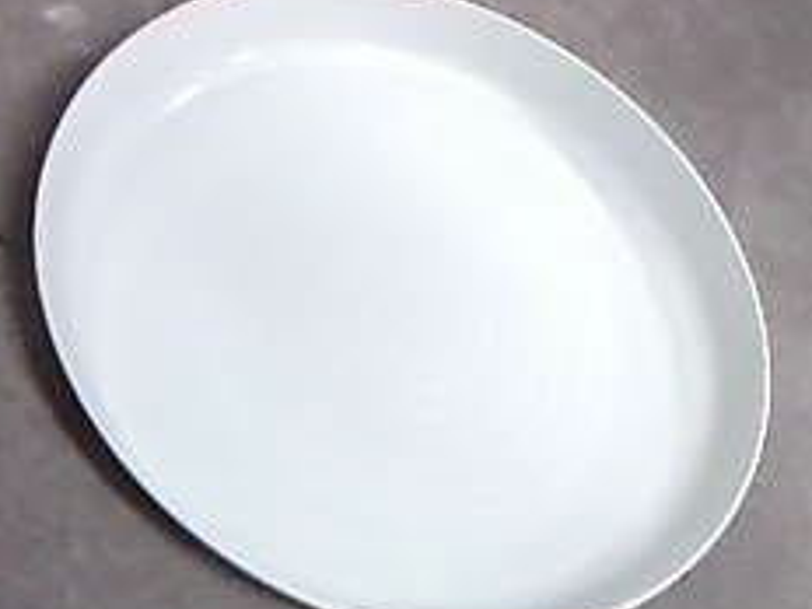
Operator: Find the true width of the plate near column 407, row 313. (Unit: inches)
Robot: Roughly 7.4 in.
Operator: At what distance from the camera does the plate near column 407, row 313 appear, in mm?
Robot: Roughly 405 mm.
